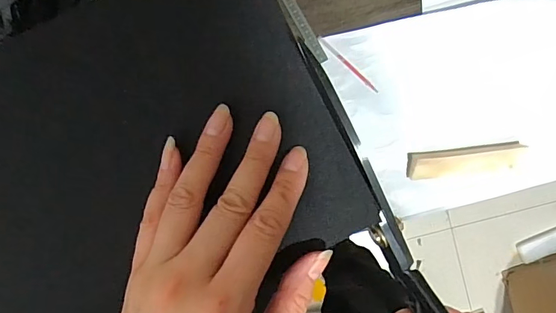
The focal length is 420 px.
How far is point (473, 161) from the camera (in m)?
0.539
